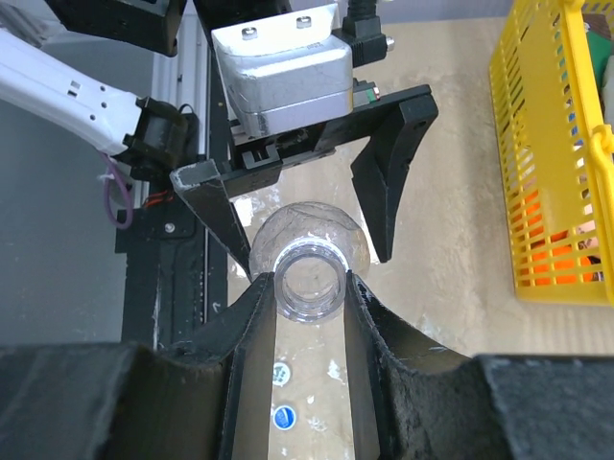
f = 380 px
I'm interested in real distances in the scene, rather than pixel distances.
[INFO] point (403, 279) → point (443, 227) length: 9.7 cm.
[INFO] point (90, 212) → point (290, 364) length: 36.9 cm.
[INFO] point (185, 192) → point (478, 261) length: 46.1 cm.
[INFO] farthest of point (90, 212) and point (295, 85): Point (90, 212).
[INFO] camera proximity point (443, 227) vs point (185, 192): Point (185, 192).
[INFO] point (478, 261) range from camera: 52.8 cm.
